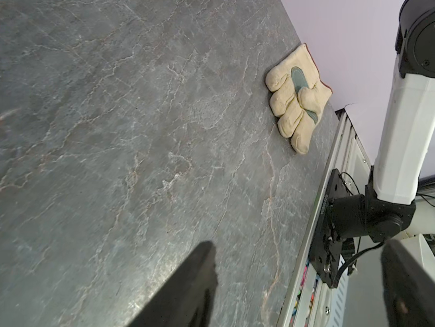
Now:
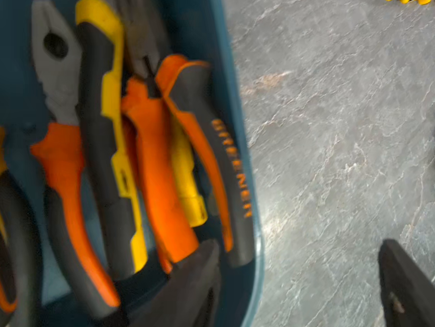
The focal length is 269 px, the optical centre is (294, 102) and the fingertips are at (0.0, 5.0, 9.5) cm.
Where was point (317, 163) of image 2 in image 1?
[115, 201]
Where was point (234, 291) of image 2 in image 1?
out of view
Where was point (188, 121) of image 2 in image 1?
out of view
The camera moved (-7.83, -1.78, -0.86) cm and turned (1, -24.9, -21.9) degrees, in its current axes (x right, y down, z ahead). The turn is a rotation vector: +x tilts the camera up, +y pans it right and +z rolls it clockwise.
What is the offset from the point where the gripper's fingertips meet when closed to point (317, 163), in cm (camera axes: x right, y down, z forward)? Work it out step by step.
Same point in image 1: (115, 201)
Lens distortion: small
Without the rotation = (115, 201) rotated by (-1, 24.9, 21.9) degrees = (231, 147)
Parallax in x = 231 - 317 = -86 px
Pixels from centre = 231 - 294 = -63 px
Depth = (focal length × move right - pixels from centre × move ahead) / parallax = (269 × (-7.83) - (-63) × (-0.86)) / (-86) = (-2106.27 - 54.18) / (-86) = -2160.45 / (-86) = 25.1 cm
Right of the camera ≈ 2.1 cm
Down from the camera ≈ 5.3 cm
Offset = (right, down, depth) - fingertips = (2.1, 5.3, 25.1) - (0.0, 5.0, 9.5) = (2.1, 0.3, 15.6) cm
If I closed now, would that point be between the fingertips? no
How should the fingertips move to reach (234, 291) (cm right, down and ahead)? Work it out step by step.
Same point in image 1: out of view, so can't triangulate
Depth by eye ≈ 13.6 cm
Right of the camera ≈ -3.0 cm
Down from the camera ≈ 8.9 cm
Offset = (right, down, depth) - fingertips = (-3.0, 8.9, 13.6) - (0.0, 5.0, 9.5) = (-3.0, 3.9, 4.1) cm
If I closed now, would that point be between the fingertips? no
